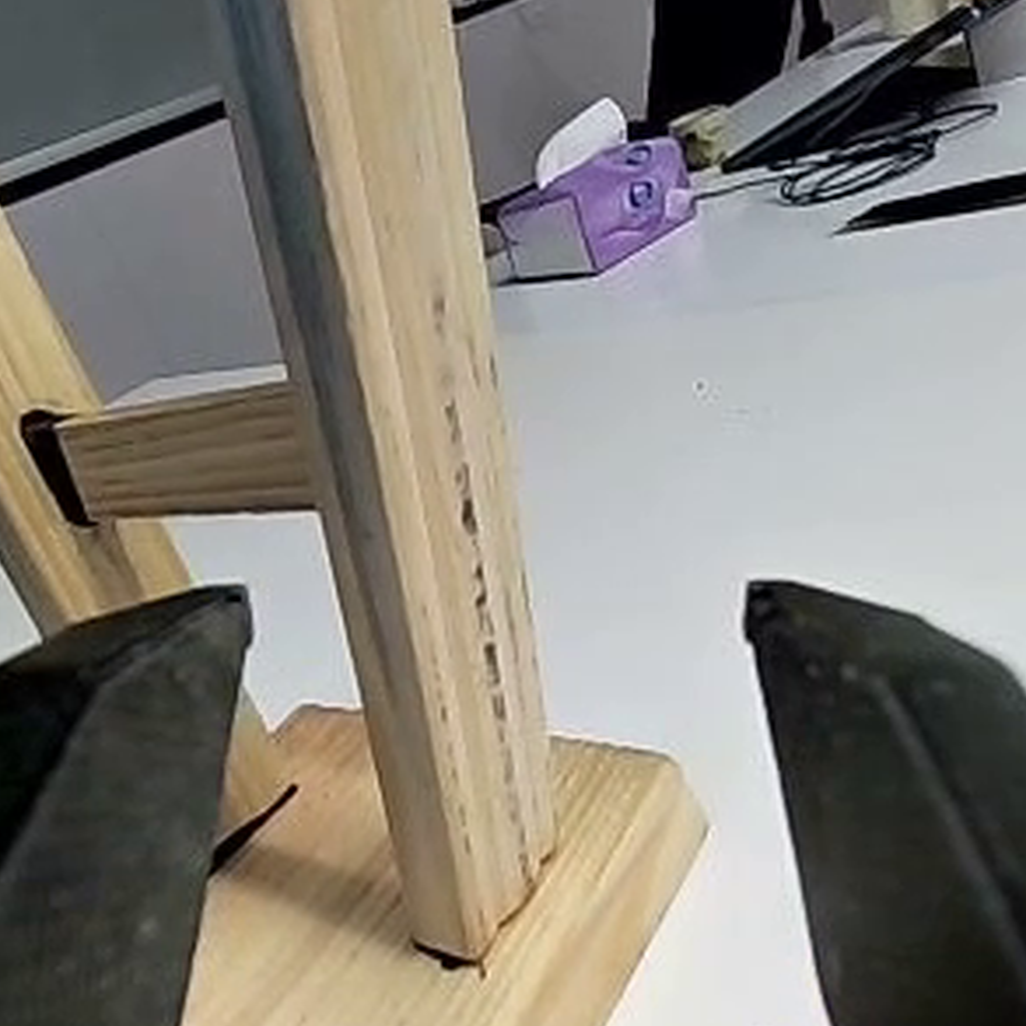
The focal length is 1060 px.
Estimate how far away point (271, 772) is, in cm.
28.5
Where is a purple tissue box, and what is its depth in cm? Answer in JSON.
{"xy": [618, 201], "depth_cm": 74.4}
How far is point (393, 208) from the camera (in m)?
0.156
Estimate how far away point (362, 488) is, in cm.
17.0
